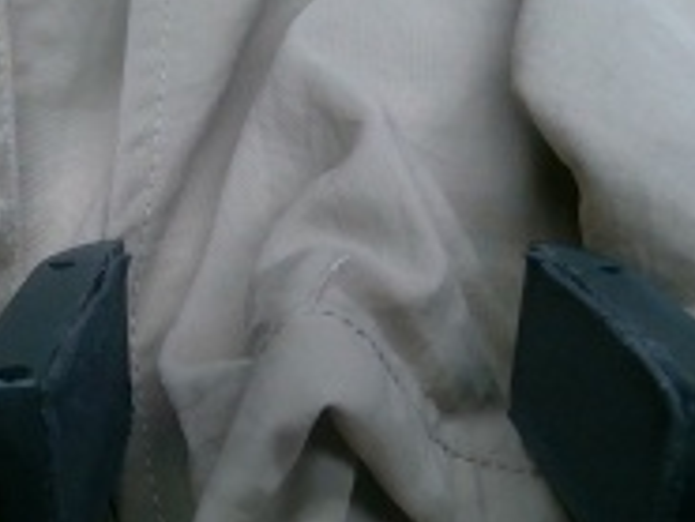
Can you measure the spot at pixel (550, 471) to the spot at pixel (437, 31)? Answer in centimetres.
7.5 cm
Pick the farther one: the spot at pixel (437, 31) or the spot at pixel (602, 212).
The spot at pixel (437, 31)
How far off is the spot at pixel (193, 429) from whoever took this picture? Answer in centimetres.
9.2 cm
Could you estimate how much farther the spot at pixel (617, 148) is from the camera than the spot at pixel (535, 283)? Answer in centimetres.
2.0 cm
